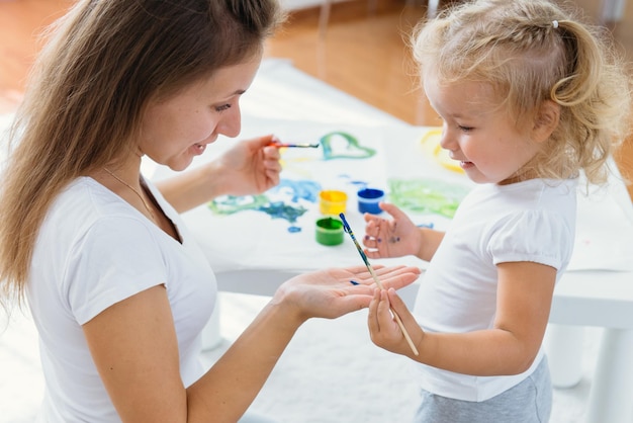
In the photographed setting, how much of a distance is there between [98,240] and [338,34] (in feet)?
11.8

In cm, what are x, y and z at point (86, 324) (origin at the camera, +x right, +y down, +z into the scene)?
(-28, 14, 101)

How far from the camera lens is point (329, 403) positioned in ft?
6.73

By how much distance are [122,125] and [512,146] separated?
560mm

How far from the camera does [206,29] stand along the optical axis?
3.41ft

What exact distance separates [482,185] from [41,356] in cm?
73

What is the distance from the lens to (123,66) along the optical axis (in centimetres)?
102

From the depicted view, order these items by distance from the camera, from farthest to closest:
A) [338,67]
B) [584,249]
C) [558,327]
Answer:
[338,67]
[558,327]
[584,249]

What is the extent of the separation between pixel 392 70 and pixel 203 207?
2507 millimetres

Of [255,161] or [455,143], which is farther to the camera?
[255,161]

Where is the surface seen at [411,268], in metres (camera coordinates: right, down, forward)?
(0.14, 0.09, 1.23)

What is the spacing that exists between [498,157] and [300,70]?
2.81 metres

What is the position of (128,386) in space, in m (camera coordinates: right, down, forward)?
(-0.23, 0.21, 1.01)

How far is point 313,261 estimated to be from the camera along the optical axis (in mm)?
1521

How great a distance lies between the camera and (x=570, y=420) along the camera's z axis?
2.00 meters

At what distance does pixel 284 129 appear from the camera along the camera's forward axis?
2.00 meters

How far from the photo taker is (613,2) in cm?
447

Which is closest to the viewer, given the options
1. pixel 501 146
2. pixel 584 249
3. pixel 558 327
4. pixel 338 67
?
pixel 501 146

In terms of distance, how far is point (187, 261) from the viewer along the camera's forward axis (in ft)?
3.77

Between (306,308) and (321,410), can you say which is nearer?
(306,308)

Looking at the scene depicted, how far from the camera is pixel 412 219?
1682 millimetres

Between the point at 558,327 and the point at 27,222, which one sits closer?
the point at 27,222

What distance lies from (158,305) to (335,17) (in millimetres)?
3853
